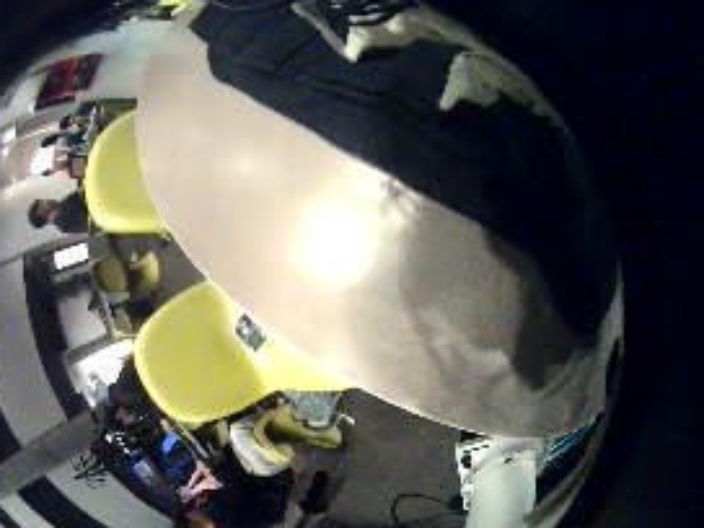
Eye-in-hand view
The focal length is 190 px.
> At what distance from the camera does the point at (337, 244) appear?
It's roughly 10.9 cm from the lens.
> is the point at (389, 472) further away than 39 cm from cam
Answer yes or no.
Yes.
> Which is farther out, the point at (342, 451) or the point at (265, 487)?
The point at (342, 451) sits farther back.
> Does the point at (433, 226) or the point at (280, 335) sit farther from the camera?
The point at (280, 335) is further away.
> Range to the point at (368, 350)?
About 11.1 cm from the camera.
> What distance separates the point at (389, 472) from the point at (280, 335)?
Straight line: 172.4 cm.
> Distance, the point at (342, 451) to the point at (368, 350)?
Around 162.4 cm, point to point.
